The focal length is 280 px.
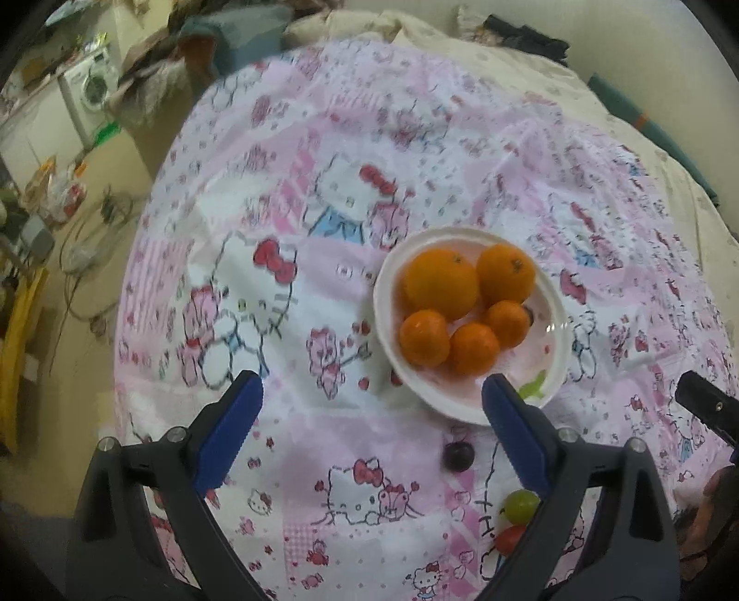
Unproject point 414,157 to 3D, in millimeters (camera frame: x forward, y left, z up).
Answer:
(344, -57, 185)

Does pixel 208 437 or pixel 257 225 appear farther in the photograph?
pixel 257 225

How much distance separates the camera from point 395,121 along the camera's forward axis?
0.345m

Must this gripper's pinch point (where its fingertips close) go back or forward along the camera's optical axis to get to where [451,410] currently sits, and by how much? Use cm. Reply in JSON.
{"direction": "forward", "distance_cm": 5.7}

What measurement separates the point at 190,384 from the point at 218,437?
0.455 feet

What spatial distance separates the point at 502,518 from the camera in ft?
0.523

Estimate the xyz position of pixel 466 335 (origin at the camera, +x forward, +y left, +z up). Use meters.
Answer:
(0.209, -0.073, -0.030)

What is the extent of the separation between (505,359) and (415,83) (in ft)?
1.587

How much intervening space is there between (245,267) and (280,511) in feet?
0.623

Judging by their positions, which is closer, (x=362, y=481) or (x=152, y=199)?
(x=362, y=481)

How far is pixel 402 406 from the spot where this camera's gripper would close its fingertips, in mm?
95

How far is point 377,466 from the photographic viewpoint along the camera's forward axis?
0.590ft

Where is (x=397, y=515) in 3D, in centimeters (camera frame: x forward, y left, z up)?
(16.1, -1.9, -15.8)

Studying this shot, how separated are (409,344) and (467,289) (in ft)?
0.212

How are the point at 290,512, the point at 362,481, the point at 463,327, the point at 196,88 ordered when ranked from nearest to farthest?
the point at 290,512 < the point at 362,481 < the point at 463,327 < the point at 196,88

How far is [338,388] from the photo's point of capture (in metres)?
0.201

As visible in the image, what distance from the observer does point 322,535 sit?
0.139 m

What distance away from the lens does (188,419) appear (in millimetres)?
163

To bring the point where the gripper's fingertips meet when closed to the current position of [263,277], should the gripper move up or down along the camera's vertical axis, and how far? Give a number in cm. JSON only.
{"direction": "up", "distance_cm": 5.1}

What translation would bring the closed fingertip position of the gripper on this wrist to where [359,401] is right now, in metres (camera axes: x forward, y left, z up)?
(0.072, 0.009, -0.043)

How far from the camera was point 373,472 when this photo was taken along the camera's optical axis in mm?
177

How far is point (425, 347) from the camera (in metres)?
0.199

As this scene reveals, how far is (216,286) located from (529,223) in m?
0.363

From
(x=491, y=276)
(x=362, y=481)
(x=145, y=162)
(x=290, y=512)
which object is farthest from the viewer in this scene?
(x=145, y=162)

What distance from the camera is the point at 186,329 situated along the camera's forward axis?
19.3 cm

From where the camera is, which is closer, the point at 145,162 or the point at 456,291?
the point at 456,291

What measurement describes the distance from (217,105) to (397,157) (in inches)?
9.80
